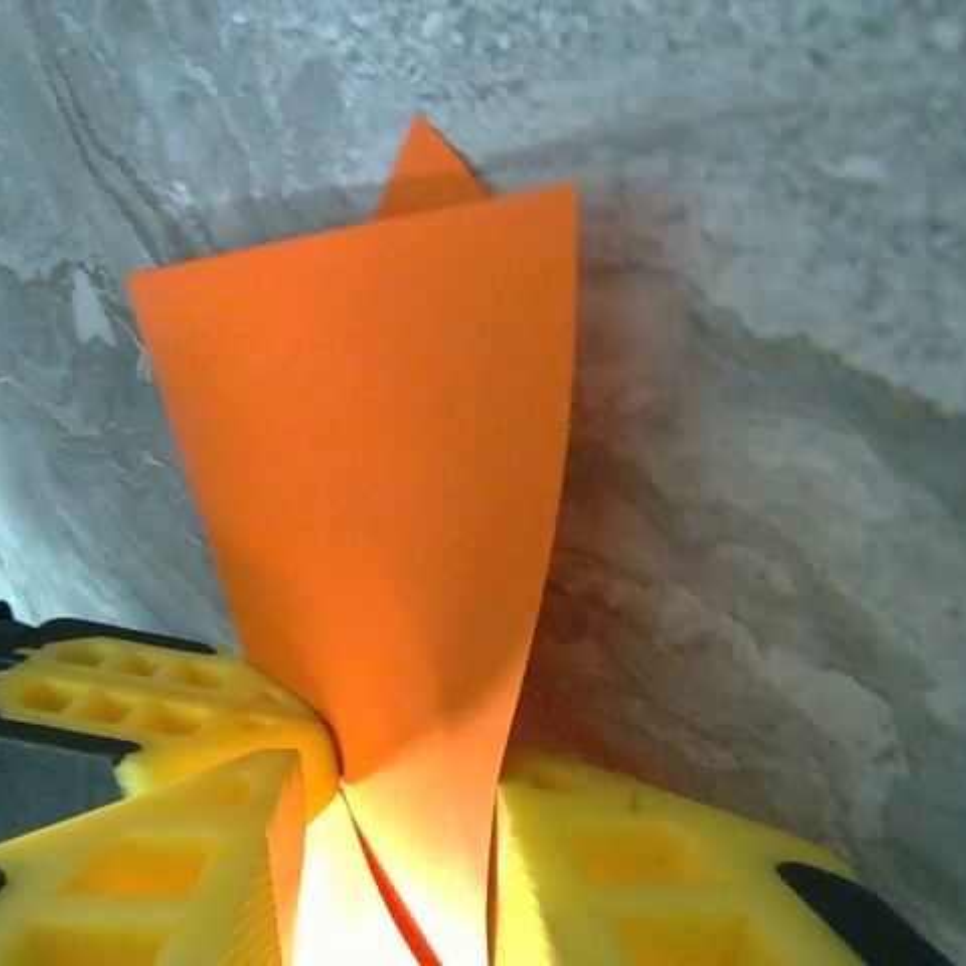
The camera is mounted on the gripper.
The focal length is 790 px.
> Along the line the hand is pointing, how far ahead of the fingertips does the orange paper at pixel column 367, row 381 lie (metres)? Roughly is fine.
0.03 m
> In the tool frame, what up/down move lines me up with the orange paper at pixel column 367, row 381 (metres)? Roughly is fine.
up by 0.04 m
